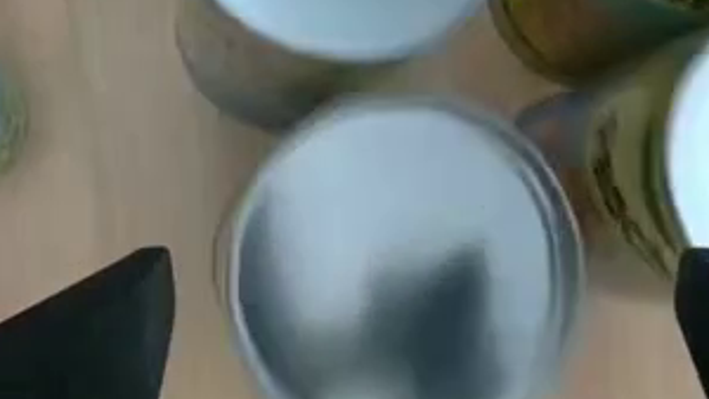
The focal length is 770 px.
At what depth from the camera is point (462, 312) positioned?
0.155 m

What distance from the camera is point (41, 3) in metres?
0.362

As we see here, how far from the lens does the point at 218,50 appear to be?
172mm

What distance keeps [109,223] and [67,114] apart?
0.160 metres

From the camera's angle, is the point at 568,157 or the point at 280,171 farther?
the point at 568,157

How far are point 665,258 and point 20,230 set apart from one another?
29.1 cm

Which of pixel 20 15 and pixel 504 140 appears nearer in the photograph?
pixel 504 140

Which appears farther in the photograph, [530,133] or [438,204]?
[530,133]

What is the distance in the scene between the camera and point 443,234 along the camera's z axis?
6.14 inches

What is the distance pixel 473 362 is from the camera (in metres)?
0.155

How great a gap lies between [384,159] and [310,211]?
1.8cm

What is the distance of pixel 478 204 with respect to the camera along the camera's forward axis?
0.158 meters

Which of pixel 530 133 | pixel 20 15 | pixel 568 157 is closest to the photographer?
pixel 568 157

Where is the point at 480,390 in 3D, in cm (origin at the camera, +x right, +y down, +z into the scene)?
(2.5, 3.8, 15.4)

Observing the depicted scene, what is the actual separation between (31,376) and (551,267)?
0.373 ft

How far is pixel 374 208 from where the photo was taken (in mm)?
154

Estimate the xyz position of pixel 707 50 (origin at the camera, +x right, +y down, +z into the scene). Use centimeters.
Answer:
(7.5, -3.1, 15.8)

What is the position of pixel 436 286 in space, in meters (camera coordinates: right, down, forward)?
(0.016, 0.017, 0.155)

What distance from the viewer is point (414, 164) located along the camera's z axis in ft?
0.511

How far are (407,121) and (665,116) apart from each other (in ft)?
0.176

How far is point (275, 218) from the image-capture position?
150mm

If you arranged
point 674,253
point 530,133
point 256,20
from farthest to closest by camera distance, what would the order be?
1. point 530,133
2. point 674,253
3. point 256,20

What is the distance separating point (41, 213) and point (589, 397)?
25.2cm
